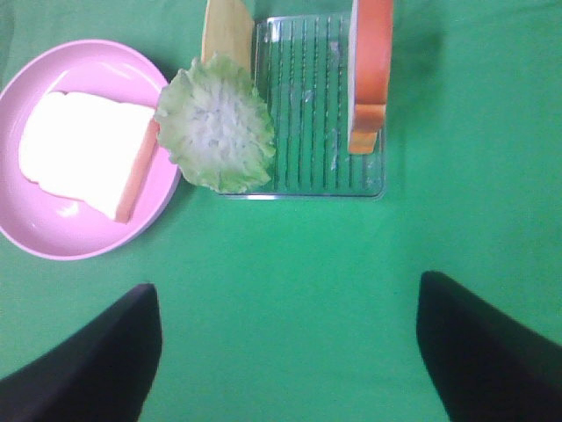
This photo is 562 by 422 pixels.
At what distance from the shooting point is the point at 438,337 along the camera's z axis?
0.349ft

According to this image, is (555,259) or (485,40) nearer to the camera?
(555,259)

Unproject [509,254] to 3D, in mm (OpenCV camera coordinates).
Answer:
(168, 44, 325)

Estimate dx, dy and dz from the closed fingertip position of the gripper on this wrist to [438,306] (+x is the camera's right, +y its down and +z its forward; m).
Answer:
(0.037, -0.005, -0.015)

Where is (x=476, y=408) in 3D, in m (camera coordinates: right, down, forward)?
(0.040, 0.043, 0.090)

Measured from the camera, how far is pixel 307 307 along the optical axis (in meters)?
0.353

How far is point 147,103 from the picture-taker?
0.411 metres

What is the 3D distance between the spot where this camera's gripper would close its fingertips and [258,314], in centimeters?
25.1

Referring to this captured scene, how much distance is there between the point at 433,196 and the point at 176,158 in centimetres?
19.8

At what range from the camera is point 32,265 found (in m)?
0.422

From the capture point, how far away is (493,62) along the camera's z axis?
1.154ft

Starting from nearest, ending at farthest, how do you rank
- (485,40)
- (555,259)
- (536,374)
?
1. (536,374)
2. (555,259)
3. (485,40)

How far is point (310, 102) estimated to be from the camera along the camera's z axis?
0.382 metres

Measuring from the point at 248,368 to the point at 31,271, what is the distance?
9.08 inches

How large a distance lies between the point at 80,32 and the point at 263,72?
0.206 metres

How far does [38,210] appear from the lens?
42.2 centimetres

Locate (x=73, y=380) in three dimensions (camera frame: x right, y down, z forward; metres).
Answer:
(-0.035, 0.031, 0.074)

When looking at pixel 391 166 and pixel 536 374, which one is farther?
pixel 391 166

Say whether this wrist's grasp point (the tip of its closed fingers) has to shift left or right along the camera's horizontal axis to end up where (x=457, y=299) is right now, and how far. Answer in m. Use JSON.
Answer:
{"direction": "right", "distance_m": 0.040}

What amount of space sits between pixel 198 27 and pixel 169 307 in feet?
0.857

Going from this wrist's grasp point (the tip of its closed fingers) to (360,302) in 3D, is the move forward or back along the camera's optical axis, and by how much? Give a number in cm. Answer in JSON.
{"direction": "forward", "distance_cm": 22.3}

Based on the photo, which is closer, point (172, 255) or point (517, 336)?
point (517, 336)

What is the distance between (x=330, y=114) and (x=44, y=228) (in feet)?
0.933

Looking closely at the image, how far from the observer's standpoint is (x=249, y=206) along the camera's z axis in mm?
379

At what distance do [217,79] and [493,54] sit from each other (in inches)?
8.65

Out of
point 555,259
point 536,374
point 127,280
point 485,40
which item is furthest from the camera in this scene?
point 127,280

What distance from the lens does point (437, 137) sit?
351mm
